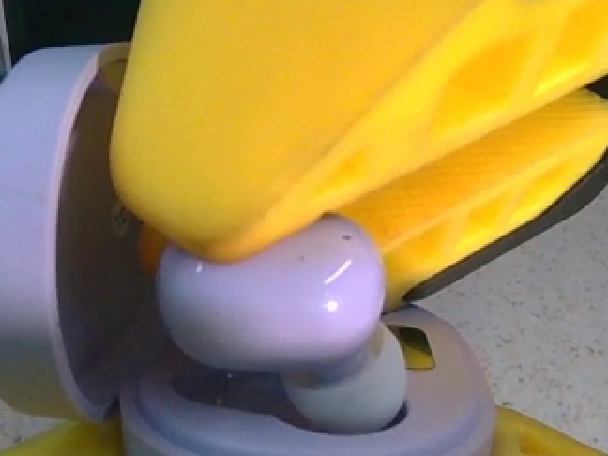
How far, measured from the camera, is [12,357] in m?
0.063

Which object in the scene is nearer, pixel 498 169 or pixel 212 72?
pixel 212 72

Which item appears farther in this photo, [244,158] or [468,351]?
[468,351]

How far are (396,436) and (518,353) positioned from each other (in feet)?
1.139

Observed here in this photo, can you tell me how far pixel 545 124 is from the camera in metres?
0.092

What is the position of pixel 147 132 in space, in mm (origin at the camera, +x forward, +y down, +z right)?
(62, -8, -13)

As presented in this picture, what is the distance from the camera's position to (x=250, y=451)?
6.3 cm

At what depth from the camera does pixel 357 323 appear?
2.46 inches

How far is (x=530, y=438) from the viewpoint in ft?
0.260

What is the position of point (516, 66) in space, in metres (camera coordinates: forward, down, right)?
(0.064, -0.014, 0.019)

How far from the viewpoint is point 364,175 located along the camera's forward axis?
63 millimetres

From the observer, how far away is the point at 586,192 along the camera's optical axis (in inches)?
4.31

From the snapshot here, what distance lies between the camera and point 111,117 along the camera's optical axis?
0.073m

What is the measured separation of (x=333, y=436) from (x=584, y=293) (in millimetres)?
414

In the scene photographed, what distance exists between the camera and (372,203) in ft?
0.275

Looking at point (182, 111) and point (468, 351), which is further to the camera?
point (468, 351)

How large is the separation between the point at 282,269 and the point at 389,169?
0.52 inches

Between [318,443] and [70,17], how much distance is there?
76.6 centimetres

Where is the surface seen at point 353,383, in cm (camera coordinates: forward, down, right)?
(6.8, 1.4, 0.5)

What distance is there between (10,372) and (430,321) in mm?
52

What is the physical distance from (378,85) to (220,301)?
2.2 cm
